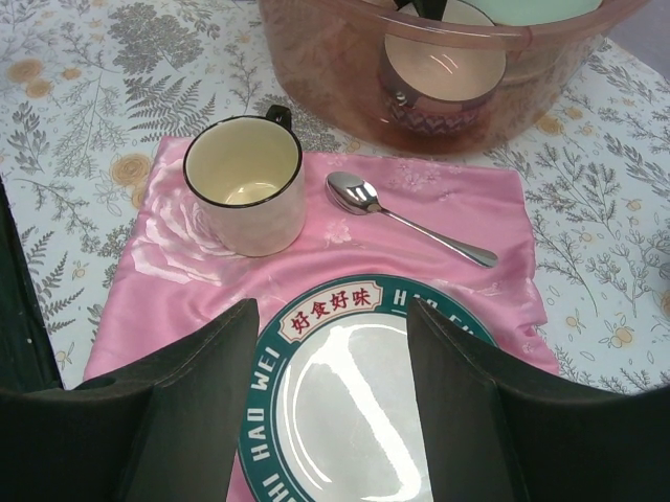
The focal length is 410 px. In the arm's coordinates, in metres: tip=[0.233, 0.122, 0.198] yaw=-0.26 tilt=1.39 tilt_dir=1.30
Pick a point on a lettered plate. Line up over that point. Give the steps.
Lettered plate: at (331, 434)
Spot straight below the gripper: (327, 399)
Gap right in the picture ≈ 0.002 m
Gap up in the picture ≈ -0.024 m
Picture right, in the arm's axes = (cos(yaw), sin(yaw)) = (cos(-0.26), sin(-0.26)) = (0.966, -0.257)
Picture up, in the arm's axes = (-sin(yaw), cos(yaw)) = (0.257, 0.966)
Move = gap right × picture right + gap up × picture up = 0.002 × (0.966, -0.257) + (-0.024) × (0.257, 0.966) = (-0.004, -0.024) m
New position = tip + move = (0.233, 0.122) + (-0.004, -0.024) = (0.229, 0.098) m
Length of the move = √((-0.004)² + (-0.024)²) = 0.024 m
Lined up before the move (within 0.02 m)? 0.024 ≥ 0.02, so no
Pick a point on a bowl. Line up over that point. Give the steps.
Bowl: at (325, 42)
Spot straight below the gripper: (327, 399)
Gap right in the picture ≈ -0.006 m
Gap up in the picture ≈ 0.263 m
Picture right, in the arm's axes = (cos(yaw), sin(yaw)) = (cos(-0.26), sin(-0.26)) = (0.966, -0.257)
Picture up, in the arm's axes = (-sin(yaw), cos(yaw)) = (0.257, 0.966)
Move = gap right × picture right + gap up × picture up = -0.006 × (0.966, -0.257) + 0.263 × (0.257, 0.966) = (0.062, 0.256) m
New position = tip + move = (0.233, 0.122) + (0.062, 0.256) = (0.295, 0.378) m
Length of the move = √(0.062² + 0.256²) = 0.263 m
Lined up before the move (within 0.02 m)? 0.263 ≥ 0.02, so no
